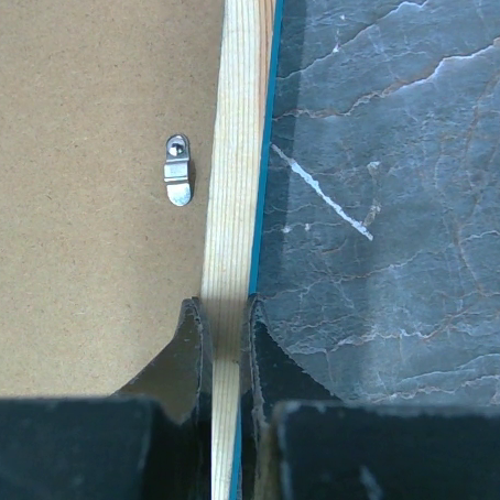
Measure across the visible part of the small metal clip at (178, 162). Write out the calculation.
Real size ~ 2.3 cm
Opposite edges: (178, 134), (178, 205)
Apparent size = 205 - 134 = 71 px
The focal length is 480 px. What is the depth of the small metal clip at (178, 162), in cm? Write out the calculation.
Distance = focal length * real size / apparent size = 480 * 2.3 / 71 = 15.5 cm
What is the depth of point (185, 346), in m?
0.10
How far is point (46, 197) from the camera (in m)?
0.17
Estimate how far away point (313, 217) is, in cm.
15.7
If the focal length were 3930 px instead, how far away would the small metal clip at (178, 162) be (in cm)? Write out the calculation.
Distance = focal length * real size / apparent size = 3930 * 2.3 / 71 = 127.3 cm
